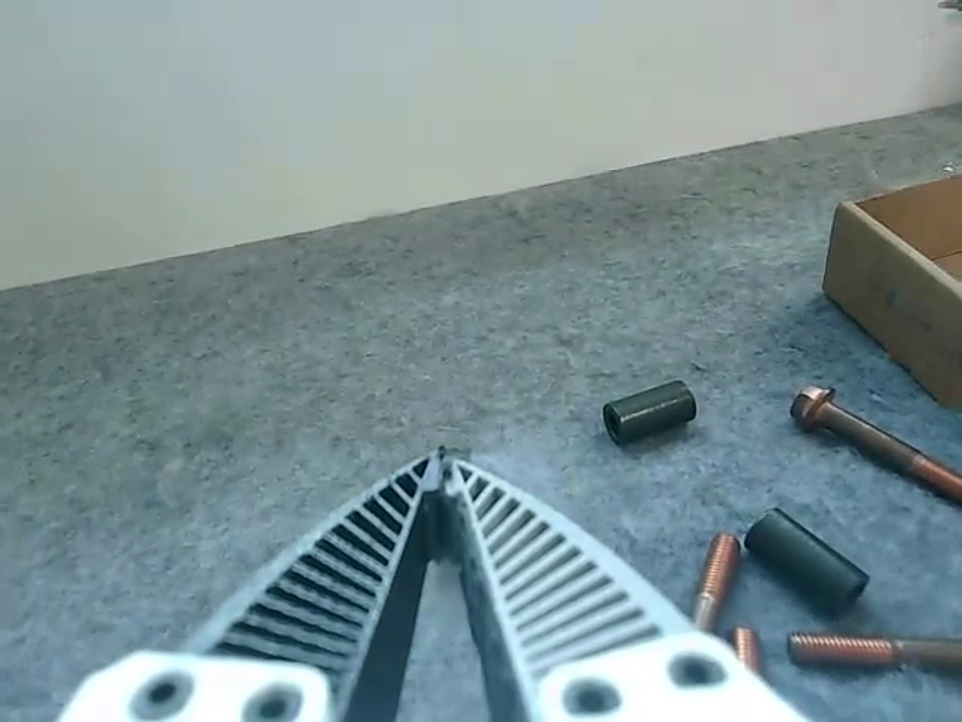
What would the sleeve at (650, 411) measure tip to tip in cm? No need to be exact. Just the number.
4
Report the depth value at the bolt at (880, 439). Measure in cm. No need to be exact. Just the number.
26
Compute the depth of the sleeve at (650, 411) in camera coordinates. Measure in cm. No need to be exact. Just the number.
27
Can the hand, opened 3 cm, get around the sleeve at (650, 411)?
yes
